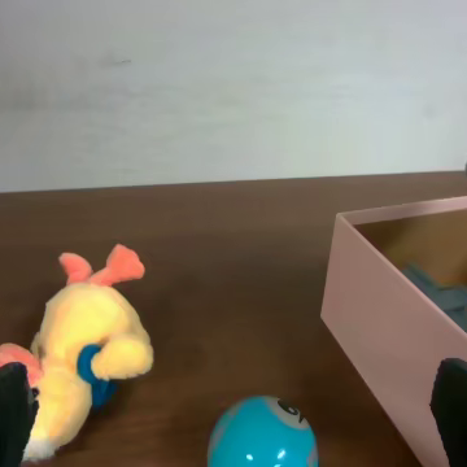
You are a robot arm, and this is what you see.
Operator: Please estimate how far the blue ball seen at <263, 435> lies ahead of the gripper tips along its pointing axis. Give it in cm.
Robot: That'd be 7.2 cm.
Operator: How far to go forward till I'm level with the yellow plush duck seen at <90, 345>? Give it in cm.
Robot: It's 13.8 cm.
Operator: Give the lateral move that would center the gripper on the yellow plush duck seen at <90, 345>. Give it in cm.
Robot: Around 9.4 cm left.
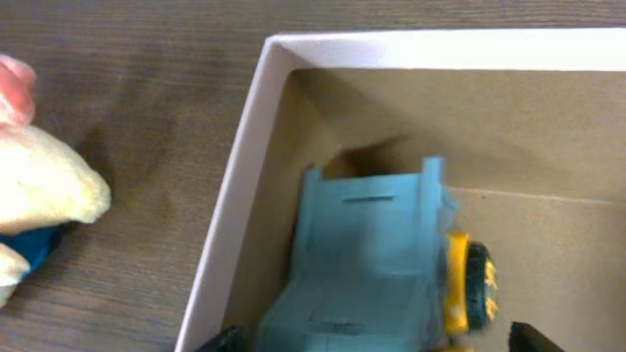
Operator: Please estimate how far the plush seen at <55, 193> lies ahead of the gripper tips along its pointing axis. Give it in cm.
Robot: That'd be 11.4 cm.
Operator: Give the lateral move that would center the gripper on the plush seen at <55, 193>. Give it in cm.
Robot: Around 17.0 cm left.
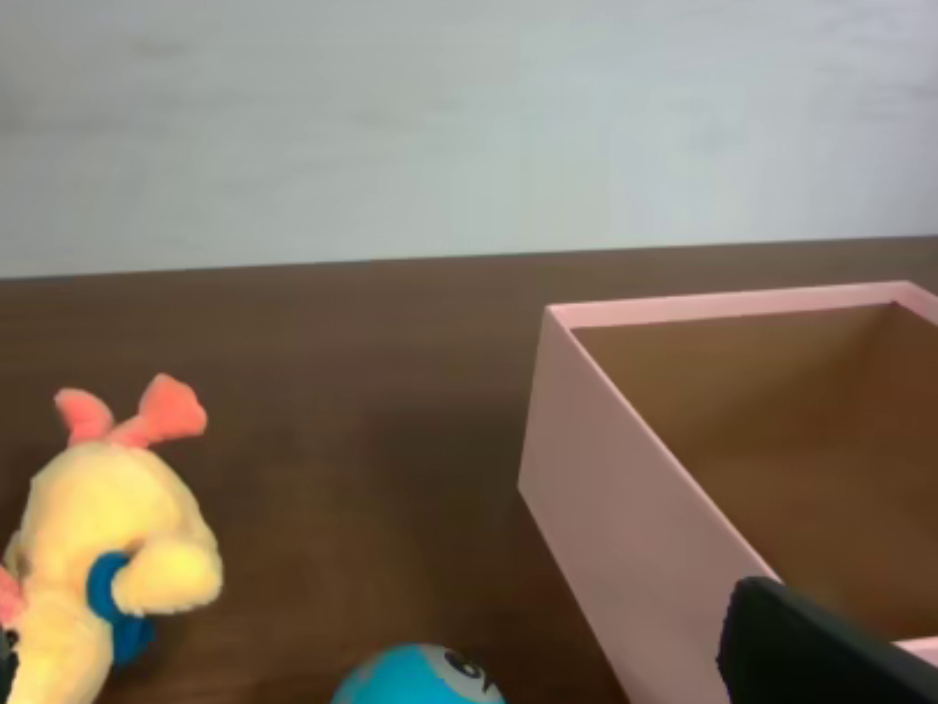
Operator: Please estimate how far the yellow plush duck seen at <110, 554> lies ahead of the gripper tips along its pointing axis. Give it in cm.
Robot: That'd be 13.8 cm.
Operator: Give the lateral move that would center the gripper on the yellow plush duck seen at <110, 554>. Give it in cm.
Robot: Around 9.4 cm left.
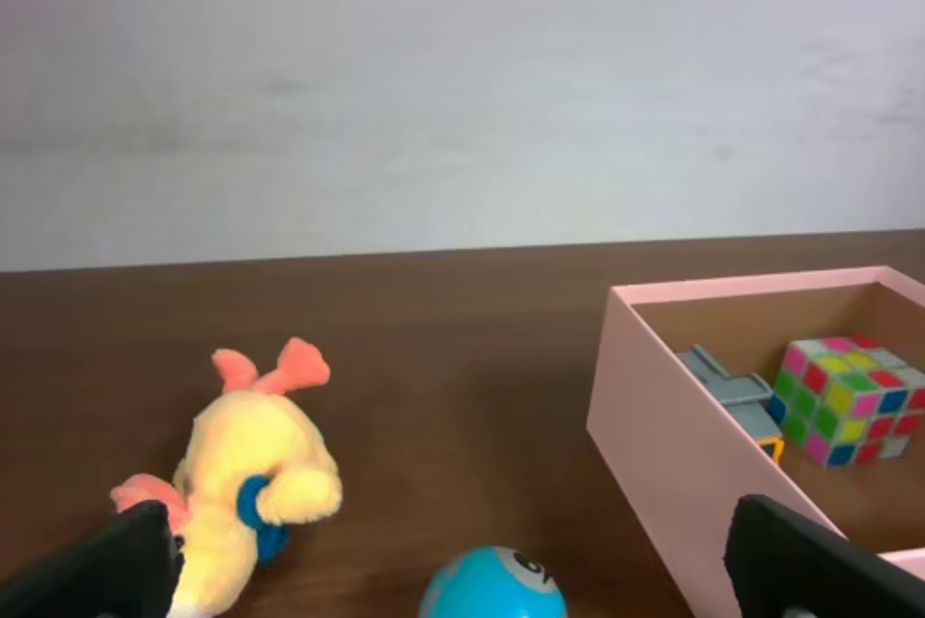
Operator: Please estimate how far the colourful puzzle cube seen at <852, 400> lies ahead of the gripper tips along its pointing axis. Give it in cm.
Robot: That'd be 20.5 cm.
Operator: Give the lateral move that would center the gripper on the colourful puzzle cube seen at <852, 400>. Give it in cm.
Robot: Around 22.4 cm right.
